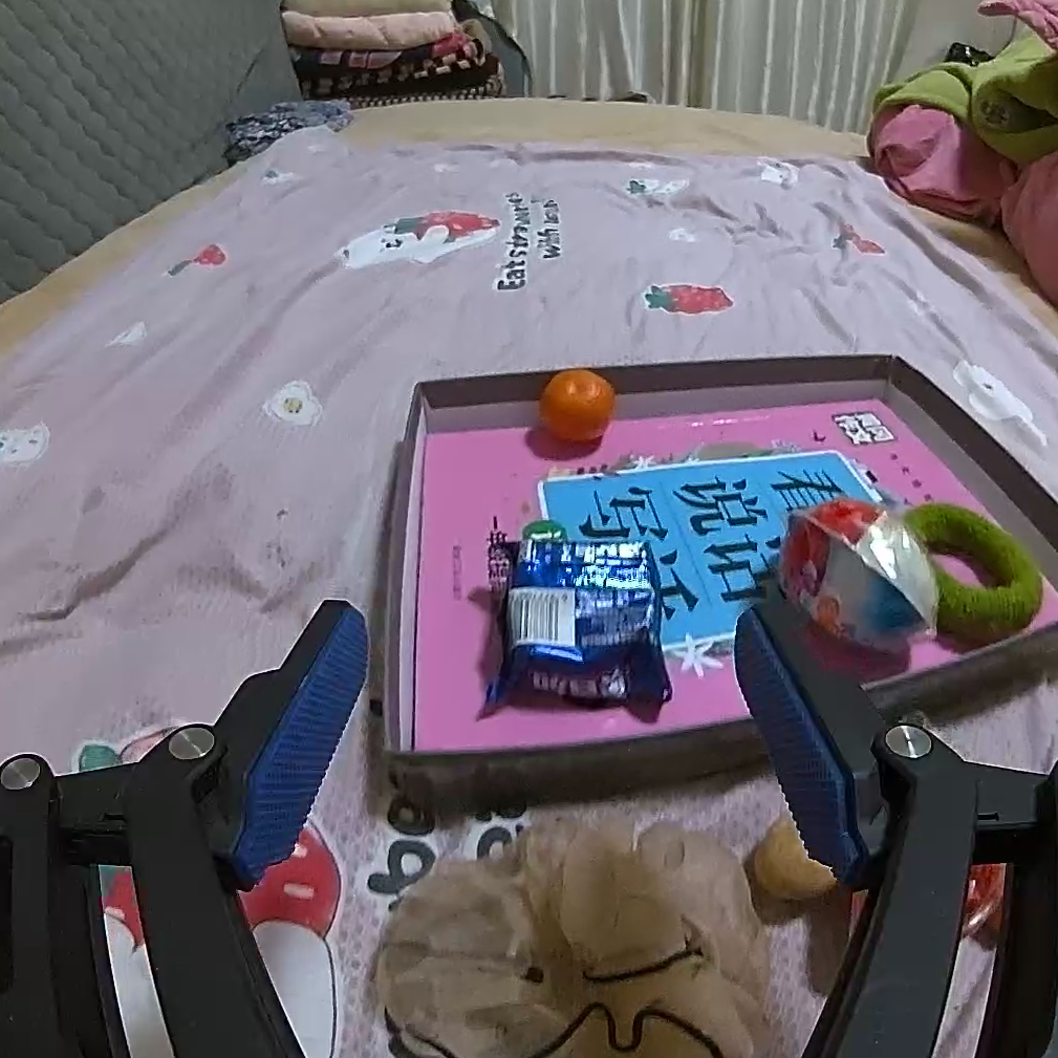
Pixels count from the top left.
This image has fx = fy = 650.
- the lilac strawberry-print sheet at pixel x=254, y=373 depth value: 383 mm
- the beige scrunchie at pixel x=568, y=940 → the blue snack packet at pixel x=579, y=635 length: 105 mm
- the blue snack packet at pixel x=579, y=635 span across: 54 mm
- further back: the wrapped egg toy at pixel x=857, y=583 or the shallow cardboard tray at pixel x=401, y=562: the shallow cardboard tray
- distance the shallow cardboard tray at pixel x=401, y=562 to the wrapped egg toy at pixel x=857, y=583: 170 mm
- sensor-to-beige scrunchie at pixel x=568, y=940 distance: 117 mm
